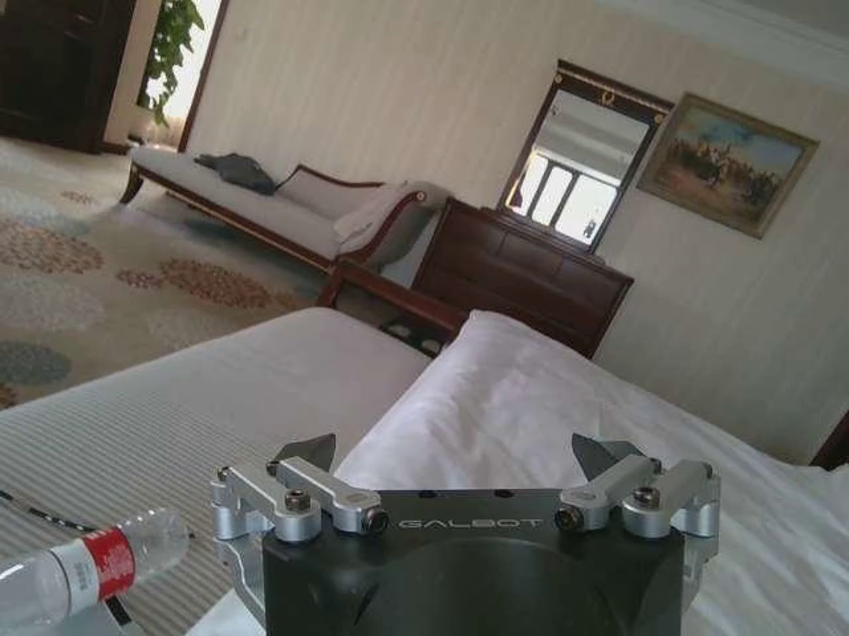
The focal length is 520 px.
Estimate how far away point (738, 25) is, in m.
2.925
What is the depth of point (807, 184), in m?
2.979
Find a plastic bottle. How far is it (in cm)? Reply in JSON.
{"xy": [80, 571], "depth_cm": 45.4}
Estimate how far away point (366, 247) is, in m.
2.916
